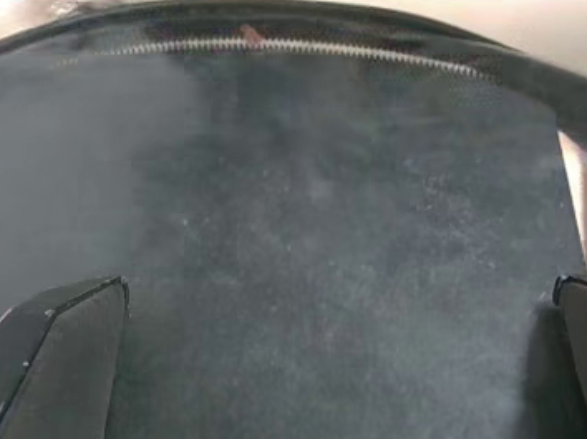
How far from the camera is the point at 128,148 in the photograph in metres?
0.134

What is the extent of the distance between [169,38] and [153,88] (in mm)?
17

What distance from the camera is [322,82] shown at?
14.8cm

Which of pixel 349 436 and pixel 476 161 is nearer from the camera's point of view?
pixel 349 436

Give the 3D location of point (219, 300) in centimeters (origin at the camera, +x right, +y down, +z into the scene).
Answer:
(-1.2, 1.4, 11.0)

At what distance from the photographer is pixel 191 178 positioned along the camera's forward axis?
0.129 metres

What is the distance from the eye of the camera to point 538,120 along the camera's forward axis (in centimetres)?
14.0

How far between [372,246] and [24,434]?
69mm

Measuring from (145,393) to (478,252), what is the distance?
6.1 centimetres

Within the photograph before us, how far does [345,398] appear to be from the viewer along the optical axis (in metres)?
0.098

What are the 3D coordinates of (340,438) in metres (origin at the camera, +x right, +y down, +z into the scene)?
(0.007, 0.032, 0.094)

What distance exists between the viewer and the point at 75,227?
121 mm

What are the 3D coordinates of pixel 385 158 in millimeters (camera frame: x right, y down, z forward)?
(19, -12, 133)

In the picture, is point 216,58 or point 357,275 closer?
point 357,275

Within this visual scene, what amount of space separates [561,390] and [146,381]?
2.52 inches

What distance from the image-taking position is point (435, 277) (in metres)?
0.112

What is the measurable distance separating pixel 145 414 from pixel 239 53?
0.089m

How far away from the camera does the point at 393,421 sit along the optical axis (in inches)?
3.77

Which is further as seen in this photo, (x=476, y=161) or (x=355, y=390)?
(x=476, y=161)

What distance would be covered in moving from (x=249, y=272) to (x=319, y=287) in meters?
0.012

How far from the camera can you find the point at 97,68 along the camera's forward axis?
150mm
